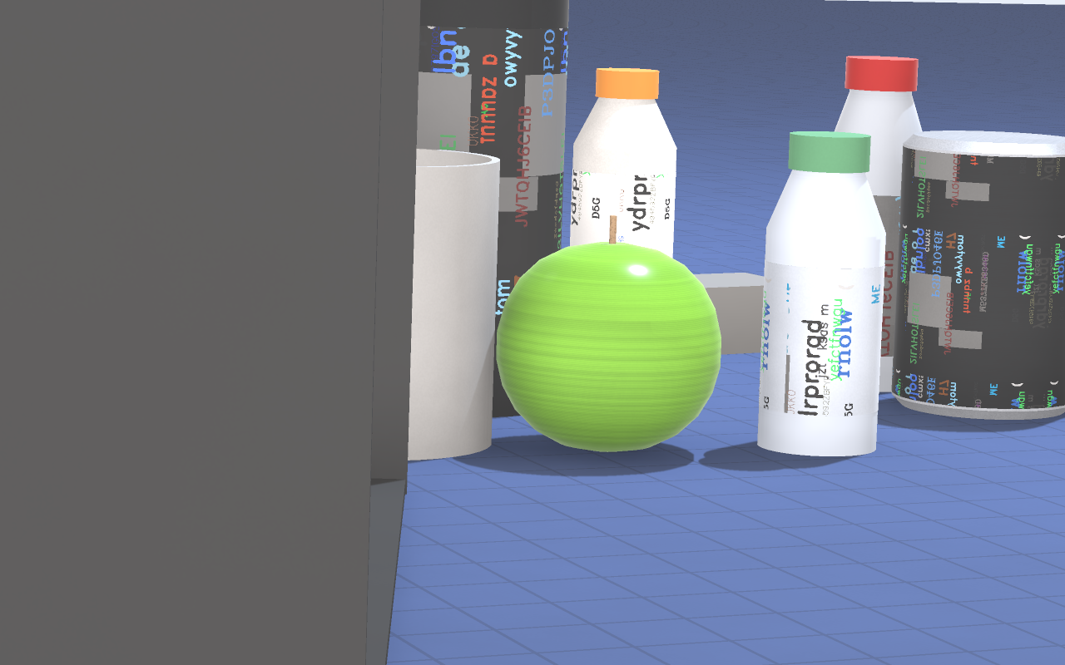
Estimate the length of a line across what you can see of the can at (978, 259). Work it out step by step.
Actual size ≈ 11.5 cm
Edge pixels: (978, 131), (978, 418)
Apparent size = 418 - 131 = 287 px
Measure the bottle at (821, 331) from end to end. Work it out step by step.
Actual size ≈ 11.9 cm
Edge pixels: (816, 456), (830, 132)
Apparent size = √((830 - 816)² + (456 - 132)²) = 324 px
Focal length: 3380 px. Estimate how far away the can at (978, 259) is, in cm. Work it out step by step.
Depth = focal length × actual size / apparent size = 3380 × 11.5 / 287 = 135.4 cm
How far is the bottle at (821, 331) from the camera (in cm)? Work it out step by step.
Depth = focal length × actual size / apparent size = 3380 × 11.9 / 324 = 124.1 cm
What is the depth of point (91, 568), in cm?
63.7
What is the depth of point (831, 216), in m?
1.23
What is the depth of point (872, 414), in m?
1.25
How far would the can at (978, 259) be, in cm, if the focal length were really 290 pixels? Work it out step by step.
Depth = focal length × actual size / apparent size = 290 × 11.5 / 287 = 11.6 cm
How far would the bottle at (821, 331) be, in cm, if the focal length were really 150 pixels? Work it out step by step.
Depth = focal length × actual size / apparent size = 150 × 11.9 / 324 = 5.5 cm
